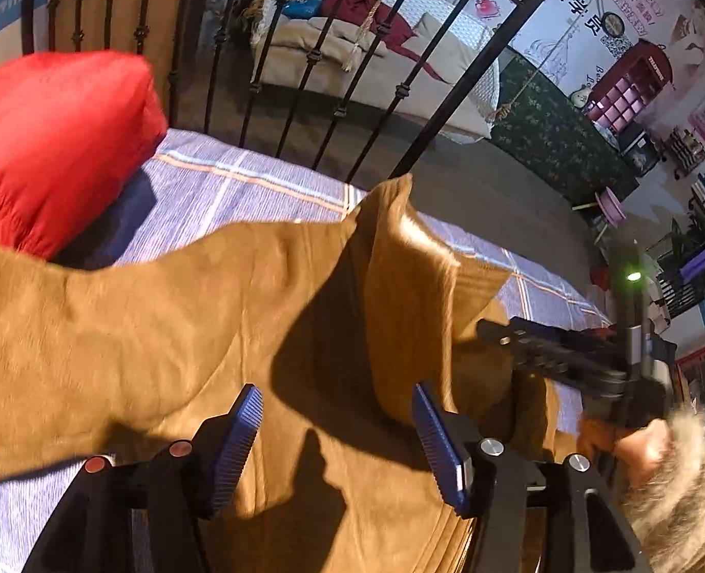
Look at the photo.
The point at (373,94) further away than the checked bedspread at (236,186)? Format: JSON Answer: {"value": true}
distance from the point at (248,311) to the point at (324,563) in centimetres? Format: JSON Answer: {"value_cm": 20.2}
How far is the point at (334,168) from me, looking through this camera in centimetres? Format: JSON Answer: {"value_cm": 121.9}
